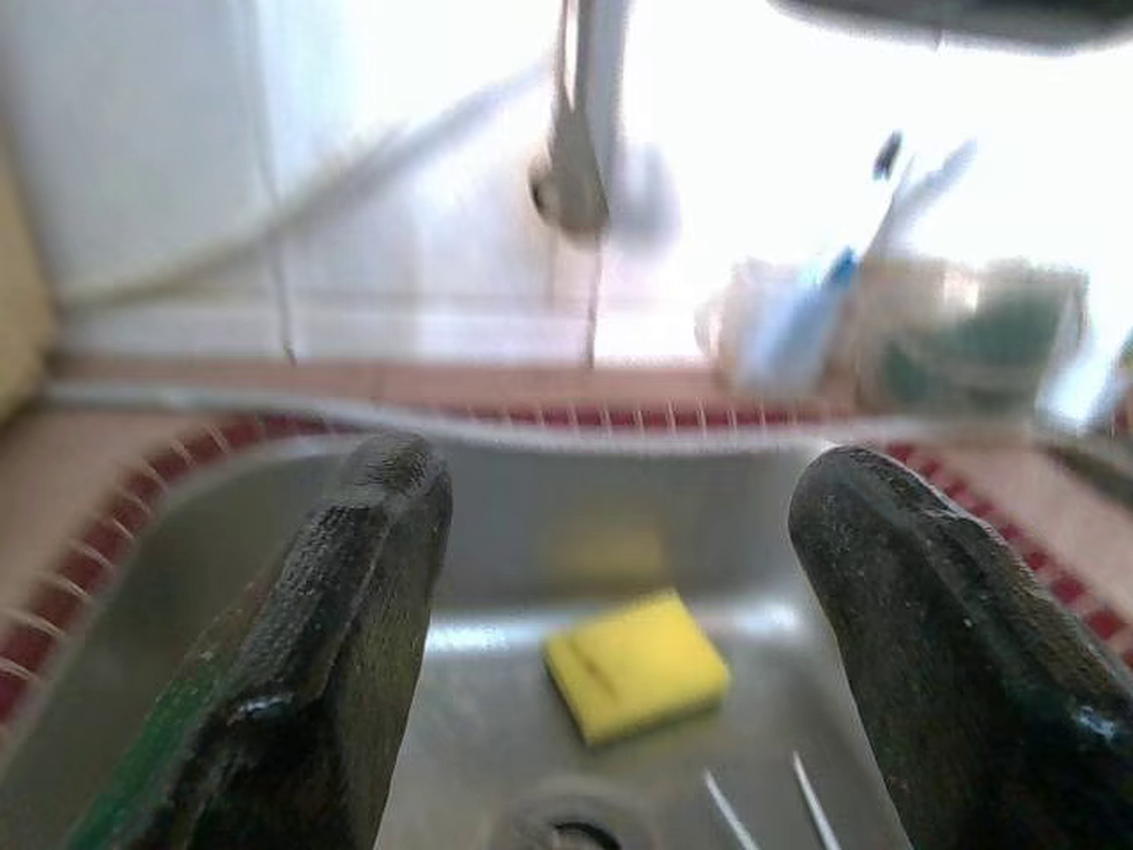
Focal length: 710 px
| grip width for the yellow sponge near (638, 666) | 10.0 cm |
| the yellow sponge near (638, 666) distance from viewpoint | 41.9 cm |
